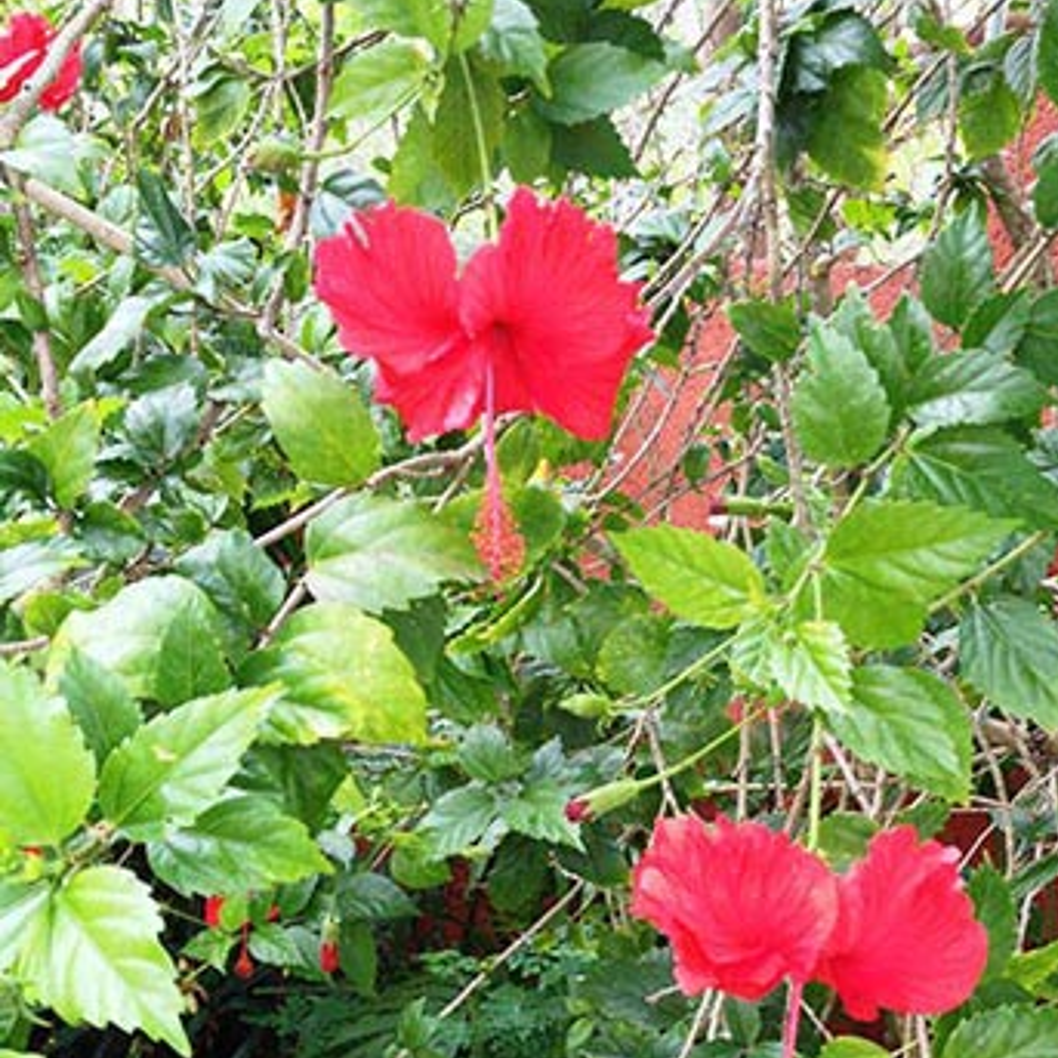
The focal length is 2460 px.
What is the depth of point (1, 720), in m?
0.632
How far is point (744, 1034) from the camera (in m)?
0.997
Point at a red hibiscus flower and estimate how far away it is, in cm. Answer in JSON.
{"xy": [485, 328], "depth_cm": 73.6}
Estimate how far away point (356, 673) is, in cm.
72.0
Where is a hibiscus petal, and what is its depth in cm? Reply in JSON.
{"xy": [553, 316], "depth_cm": 73.5}
